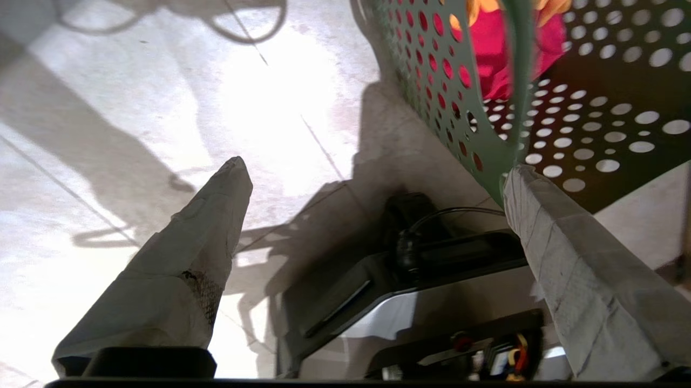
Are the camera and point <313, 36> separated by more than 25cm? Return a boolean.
True
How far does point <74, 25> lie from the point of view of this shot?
Around 41.7cm
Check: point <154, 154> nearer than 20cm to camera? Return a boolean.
False
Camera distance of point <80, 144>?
Around 46.9cm
